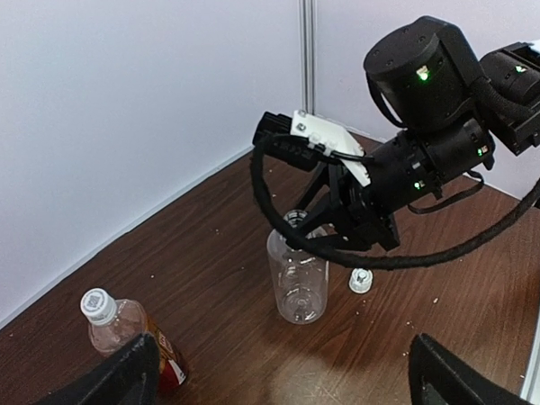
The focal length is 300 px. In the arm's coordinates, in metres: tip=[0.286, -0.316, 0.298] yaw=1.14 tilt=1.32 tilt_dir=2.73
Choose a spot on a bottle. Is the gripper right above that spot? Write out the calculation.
Bottle: pixel (300, 274)
Spot straight below the gripper: below the image
Gap right in the image ≈ 0.008 m
Gap up in the image ≈ 0.159 m
Image right, in the arm's axes = (cos(yaw), sin(yaw)) = (cos(1.14), sin(1.14)) = (0.418, 0.909)
Image up, in the arm's axes = (-sin(yaw), cos(yaw)) = (-0.909, 0.418)
Move = gap right · image right + gap up · image up = 0.008 · (0.418, 0.909) + 0.159 · (-0.909, 0.418) = (-0.141, 0.074) m
Goal = tip + move = (0.286, -0.316) + (-0.141, 0.074) = (0.145, -0.242) m
Length of the move = √((-0.141)² + 0.074²) = 0.159 m
Lined up (within 0.02 m)? 0.159 ≥ 0.02, so no
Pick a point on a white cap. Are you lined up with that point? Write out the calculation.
White cap: pixel (97, 305)
Spot straight below the gripper: below the image
Gap right in the image ≈ -0.168 m
Gap up in the image ≈ 0.074 m
Image right, in the arm's axes = (cos(yaw), sin(yaw)) = (cos(1.14), sin(1.14)) = (0.418, 0.909)
Image up, in the arm's axes = (-sin(yaw), cos(yaw)) = (-0.909, 0.418)
Move = gap right · image right + gap up · image up = -0.168 · (0.418, 0.909) + 0.074 · (-0.909, 0.418) = (-0.137, -0.122) m
Goal = tip + move = (0.286, -0.316) + (-0.137, -0.122) = (0.149, -0.438) m
Length of the move = √((-0.137)² + (-0.122)²) = 0.183 m
Lined up (within 0.02 m)? 0.183 ≥ 0.02, so no
